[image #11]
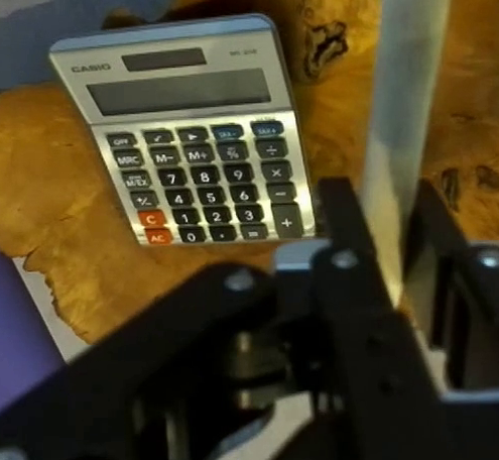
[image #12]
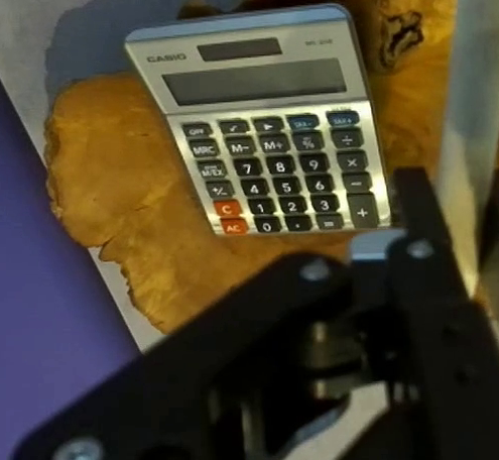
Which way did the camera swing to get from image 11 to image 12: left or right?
Left
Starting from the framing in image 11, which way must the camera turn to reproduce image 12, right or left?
Left
